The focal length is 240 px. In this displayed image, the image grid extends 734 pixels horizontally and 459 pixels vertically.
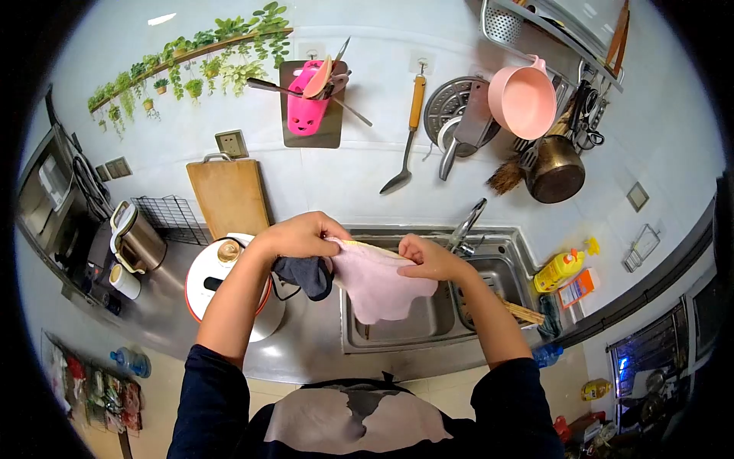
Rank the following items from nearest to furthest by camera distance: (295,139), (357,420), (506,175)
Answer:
(357,420) → (295,139) → (506,175)

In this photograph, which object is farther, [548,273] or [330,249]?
[548,273]

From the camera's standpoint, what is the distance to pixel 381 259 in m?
0.392

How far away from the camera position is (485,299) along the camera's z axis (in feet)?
1.171

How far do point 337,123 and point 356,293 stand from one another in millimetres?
395

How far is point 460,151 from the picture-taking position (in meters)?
0.547

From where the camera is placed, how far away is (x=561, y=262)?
669mm

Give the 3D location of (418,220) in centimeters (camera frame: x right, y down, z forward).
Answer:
(16.1, -3.8, 84.1)

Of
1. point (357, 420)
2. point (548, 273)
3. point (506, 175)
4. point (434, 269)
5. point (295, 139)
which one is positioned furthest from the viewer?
point (548, 273)

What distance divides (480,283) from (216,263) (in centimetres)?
58.7

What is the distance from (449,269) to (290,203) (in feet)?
1.754

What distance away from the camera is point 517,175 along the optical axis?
1.935ft

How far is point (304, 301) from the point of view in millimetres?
763

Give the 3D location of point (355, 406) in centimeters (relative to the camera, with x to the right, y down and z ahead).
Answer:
(-2.7, 25.0, 26.8)

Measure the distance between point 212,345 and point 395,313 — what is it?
1.333ft

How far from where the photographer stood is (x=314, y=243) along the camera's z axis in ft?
1.040

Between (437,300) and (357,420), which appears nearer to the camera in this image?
(357,420)

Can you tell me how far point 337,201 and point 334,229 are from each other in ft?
1.320

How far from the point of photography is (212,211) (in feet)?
2.066

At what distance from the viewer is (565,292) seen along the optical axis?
74.8 cm

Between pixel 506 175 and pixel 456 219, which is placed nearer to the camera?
pixel 506 175

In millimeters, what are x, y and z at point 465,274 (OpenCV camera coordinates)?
(160, 76, 385)

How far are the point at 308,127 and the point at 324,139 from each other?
9.7 centimetres
